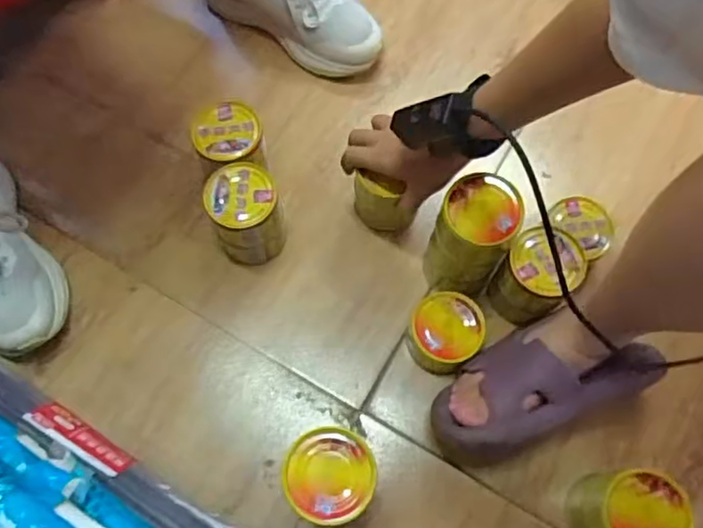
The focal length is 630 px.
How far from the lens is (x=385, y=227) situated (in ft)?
2.33

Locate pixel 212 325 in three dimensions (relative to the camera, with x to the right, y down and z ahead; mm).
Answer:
(-149, 65, 677)

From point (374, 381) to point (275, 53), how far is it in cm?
44.1

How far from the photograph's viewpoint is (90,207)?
74.2cm

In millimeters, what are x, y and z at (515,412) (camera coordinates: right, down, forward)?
(145, 131, 560)

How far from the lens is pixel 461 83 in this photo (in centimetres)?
79.0

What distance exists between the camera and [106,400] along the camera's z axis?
65.0cm

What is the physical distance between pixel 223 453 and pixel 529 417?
0.30 m

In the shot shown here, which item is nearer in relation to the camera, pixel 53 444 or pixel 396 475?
pixel 53 444

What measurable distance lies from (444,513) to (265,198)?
1.145ft

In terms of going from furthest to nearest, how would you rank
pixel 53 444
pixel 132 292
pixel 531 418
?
pixel 132 292
pixel 531 418
pixel 53 444

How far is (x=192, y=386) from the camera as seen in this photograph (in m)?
0.66

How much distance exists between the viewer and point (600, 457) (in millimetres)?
623

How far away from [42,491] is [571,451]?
18.47 inches

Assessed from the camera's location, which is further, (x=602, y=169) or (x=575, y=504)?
(x=602, y=169)

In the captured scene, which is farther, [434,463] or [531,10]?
[531,10]

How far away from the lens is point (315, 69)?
0.79 metres

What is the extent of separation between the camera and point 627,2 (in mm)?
305

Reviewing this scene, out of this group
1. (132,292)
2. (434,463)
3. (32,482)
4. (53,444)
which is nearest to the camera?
(32,482)

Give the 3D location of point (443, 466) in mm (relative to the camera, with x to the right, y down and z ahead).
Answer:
(90, 198, 619)

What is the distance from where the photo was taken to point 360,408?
644 mm

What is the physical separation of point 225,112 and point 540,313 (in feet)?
1.25

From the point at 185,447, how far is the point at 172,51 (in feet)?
1.66
